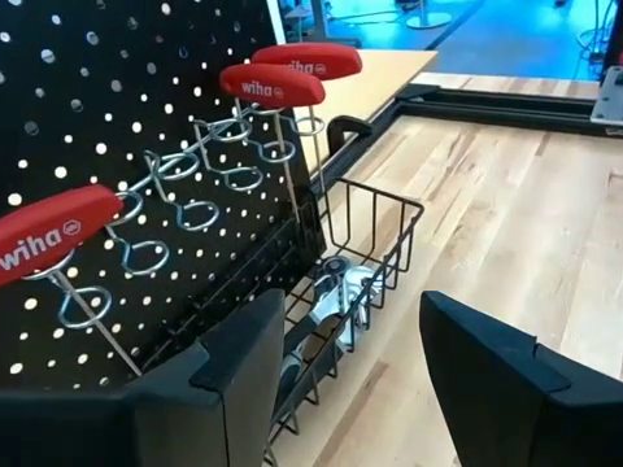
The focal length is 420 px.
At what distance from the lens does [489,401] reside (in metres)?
0.071

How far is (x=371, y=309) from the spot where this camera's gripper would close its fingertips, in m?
0.323

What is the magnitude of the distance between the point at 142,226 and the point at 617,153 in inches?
22.87

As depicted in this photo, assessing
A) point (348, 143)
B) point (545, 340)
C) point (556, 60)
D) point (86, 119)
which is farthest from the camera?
point (556, 60)

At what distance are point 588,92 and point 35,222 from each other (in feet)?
2.498

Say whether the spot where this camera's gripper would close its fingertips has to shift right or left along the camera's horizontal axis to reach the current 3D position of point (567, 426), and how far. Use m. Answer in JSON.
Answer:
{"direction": "right", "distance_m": 0.021}

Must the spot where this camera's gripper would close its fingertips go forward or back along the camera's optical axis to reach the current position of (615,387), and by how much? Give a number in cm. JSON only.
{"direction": "back", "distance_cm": 5.0}

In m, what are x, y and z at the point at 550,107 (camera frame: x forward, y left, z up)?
(0.627, -0.361, 0.191)

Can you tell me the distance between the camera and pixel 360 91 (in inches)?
34.56

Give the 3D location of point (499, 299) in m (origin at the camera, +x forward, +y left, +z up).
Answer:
(0.401, -0.181, -0.063)

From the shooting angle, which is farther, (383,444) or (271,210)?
(271,210)

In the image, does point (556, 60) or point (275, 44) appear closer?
point (275, 44)

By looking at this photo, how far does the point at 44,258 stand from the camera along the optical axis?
7.04 inches

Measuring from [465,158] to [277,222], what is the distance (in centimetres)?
34.0

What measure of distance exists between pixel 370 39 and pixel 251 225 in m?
3.613

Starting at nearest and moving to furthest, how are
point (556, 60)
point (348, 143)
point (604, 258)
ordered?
point (604, 258) < point (348, 143) < point (556, 60)

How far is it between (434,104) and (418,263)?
360 mm

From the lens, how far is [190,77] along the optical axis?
27.6 cm

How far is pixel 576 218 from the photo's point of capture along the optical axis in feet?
1.517

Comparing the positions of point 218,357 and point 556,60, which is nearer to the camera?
point 218,357

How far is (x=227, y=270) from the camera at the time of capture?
34.8 cm

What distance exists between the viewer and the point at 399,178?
58.9cm

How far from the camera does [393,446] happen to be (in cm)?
31.8

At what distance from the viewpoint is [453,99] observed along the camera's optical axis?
710 mm

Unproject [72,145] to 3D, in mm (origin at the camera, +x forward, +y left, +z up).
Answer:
(226, 129, 47)

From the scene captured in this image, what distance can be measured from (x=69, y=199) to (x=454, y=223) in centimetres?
41.8

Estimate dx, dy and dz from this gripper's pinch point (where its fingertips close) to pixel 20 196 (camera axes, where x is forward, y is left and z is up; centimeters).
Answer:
(10.2, 15.8, 3.9)
